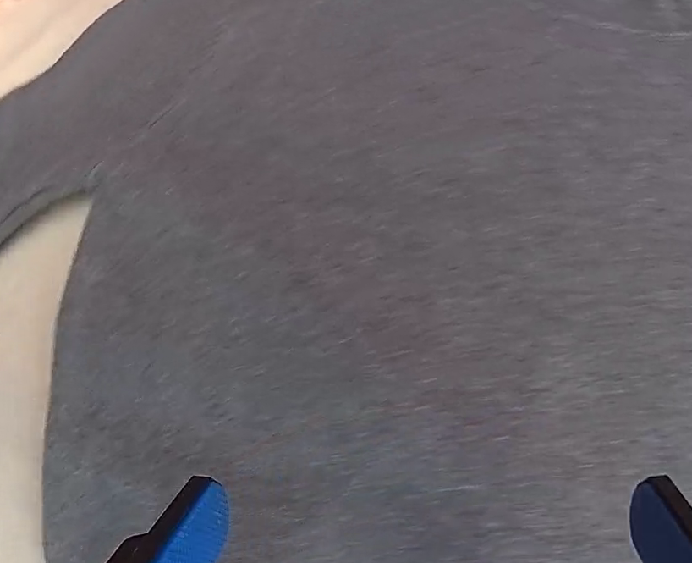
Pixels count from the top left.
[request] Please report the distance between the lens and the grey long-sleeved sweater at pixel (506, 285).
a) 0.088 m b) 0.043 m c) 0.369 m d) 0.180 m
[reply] d) 0.180 m
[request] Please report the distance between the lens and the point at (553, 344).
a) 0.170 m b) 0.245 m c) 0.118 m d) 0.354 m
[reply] a) 0.170 m
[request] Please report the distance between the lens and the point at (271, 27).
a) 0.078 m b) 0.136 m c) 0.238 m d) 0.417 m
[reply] c) 0.238 m
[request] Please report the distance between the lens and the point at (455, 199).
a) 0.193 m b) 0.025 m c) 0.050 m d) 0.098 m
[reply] a) 0.193 m
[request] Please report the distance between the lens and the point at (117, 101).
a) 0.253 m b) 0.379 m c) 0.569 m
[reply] a) 0.253 m
